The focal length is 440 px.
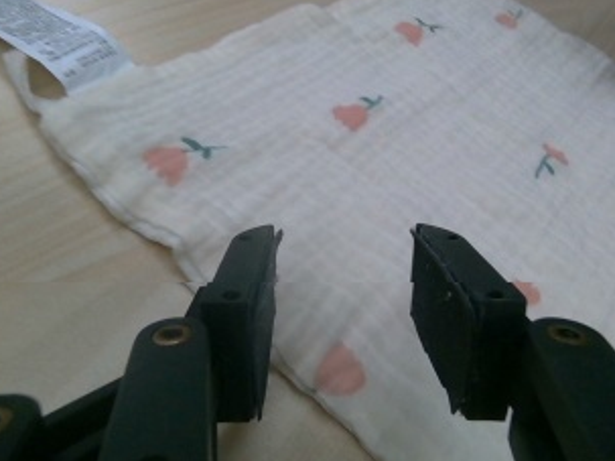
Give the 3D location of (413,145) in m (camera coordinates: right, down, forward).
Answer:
(0.045, -0.037, 0.190)

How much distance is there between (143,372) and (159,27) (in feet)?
0.594

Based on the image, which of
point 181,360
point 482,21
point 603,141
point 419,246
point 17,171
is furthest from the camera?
point 482,21

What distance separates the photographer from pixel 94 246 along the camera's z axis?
5.29 inches

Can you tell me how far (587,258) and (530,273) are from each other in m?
0.030

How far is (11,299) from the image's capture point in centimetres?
12.1

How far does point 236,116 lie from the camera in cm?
17.7

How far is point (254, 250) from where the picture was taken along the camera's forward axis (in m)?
0.093

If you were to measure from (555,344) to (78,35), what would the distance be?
0.664 ft

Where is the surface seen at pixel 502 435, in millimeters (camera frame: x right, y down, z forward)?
(54, 57, 122)

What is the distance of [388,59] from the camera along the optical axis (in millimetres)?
220

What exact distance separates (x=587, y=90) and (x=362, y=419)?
22.8cm

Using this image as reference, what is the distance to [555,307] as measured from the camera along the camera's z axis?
159mm

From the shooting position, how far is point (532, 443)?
0.065 m

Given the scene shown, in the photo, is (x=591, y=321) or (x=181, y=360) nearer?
(x=181, y=360)

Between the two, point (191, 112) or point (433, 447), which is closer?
point (433, 447)

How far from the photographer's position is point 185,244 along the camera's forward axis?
5.57 inches
